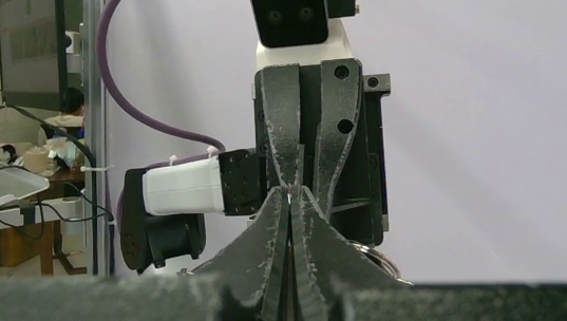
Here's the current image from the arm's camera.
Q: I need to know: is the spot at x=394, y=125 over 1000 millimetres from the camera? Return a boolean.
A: false
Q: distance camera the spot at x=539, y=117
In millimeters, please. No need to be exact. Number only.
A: 749
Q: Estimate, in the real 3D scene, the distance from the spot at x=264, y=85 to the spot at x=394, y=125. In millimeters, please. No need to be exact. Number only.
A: 555
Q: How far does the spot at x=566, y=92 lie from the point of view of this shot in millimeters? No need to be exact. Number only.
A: 738
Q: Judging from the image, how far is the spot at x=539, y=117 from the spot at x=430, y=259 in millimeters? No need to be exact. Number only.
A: 304
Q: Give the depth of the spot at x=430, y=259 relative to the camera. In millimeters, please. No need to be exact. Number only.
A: 802
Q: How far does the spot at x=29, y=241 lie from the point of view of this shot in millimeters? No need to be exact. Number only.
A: 3106
